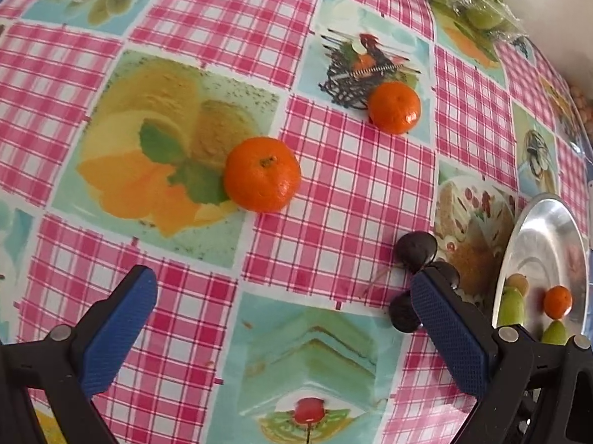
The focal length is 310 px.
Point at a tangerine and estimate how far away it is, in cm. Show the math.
Pixel: (261, 172)
Endpoints: (224, 167), (300, 181)
Apparent size = sqrt((300 - 224)**2 + (181 - 167)**2) = 77 px
True size ~ 3.9 cm
Depth = focal length * true size / apparent size = 310 * 3.9 / 77 = 15.7 cm
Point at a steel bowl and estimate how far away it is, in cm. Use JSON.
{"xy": [535, 246], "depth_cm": 23.0}
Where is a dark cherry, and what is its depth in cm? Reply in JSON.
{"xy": [413, 250], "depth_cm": 17.4}
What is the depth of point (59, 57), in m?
0.163
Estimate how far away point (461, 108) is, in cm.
24.4
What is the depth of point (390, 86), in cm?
18.7
